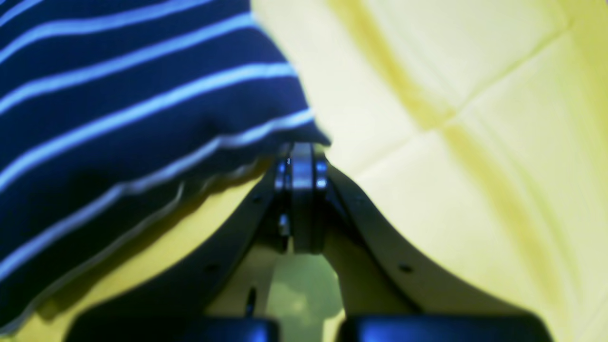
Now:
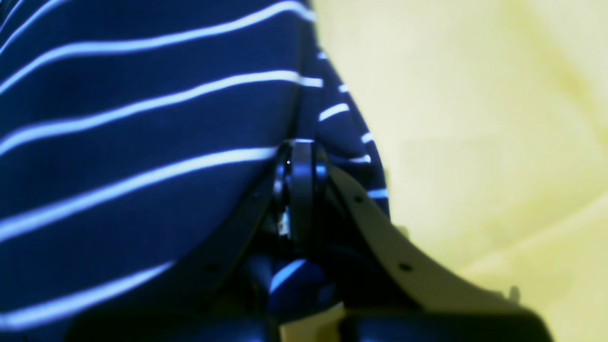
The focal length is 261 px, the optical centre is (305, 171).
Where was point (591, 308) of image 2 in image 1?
[406, 203]
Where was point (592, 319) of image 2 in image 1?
[407, 210]
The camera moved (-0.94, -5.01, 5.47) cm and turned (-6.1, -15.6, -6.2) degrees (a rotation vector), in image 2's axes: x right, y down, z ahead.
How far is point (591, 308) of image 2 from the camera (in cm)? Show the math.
Match in image 1: (406, 203)
Lens distortion: too large to triangulate
Estimated depth ≈ 12.3 cm
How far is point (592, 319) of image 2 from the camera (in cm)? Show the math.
Match in image 1: (407, 210)
Lens distortion: too large to triangulate
Estimated depth ≈ 12.3 cm
